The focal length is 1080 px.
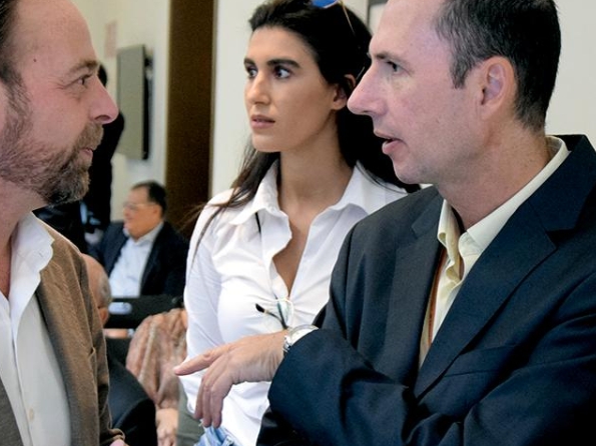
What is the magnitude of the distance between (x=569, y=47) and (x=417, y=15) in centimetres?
184

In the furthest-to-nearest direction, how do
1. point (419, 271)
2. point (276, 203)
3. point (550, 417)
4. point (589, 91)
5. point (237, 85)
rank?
point (237, 85) > point (589, 91) > point (276, 203) > point (419, 271) > point (550, 417)

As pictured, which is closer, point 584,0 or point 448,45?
point 448,45

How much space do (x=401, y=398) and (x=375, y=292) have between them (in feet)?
0.88

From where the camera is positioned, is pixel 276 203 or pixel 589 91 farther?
pixel 589 91

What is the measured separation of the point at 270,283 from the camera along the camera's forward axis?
251 cm

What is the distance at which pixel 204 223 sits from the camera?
2.69m

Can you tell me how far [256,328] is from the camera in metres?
2.48

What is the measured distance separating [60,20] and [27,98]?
0.14m

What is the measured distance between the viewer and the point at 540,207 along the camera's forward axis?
1.67 meters

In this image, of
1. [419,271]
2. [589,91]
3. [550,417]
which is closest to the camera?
[550,417]

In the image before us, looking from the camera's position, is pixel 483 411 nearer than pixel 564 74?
Yes

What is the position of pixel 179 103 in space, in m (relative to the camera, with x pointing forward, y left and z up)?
(9.32, 1.02, 1.03)

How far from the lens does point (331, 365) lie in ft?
5.52

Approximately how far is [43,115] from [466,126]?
66 cm

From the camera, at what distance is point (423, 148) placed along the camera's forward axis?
1.75 meters

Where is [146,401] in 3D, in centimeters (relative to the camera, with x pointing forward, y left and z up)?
(319, 44, -53)

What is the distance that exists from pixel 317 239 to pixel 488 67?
2.98 ft

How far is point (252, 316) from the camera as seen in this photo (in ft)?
8.14

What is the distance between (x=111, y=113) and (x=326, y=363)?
0.52 m

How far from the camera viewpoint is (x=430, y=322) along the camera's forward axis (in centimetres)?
180

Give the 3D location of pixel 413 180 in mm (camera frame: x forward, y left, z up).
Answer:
(1779, -189, 70)

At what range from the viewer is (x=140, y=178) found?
34.7ft
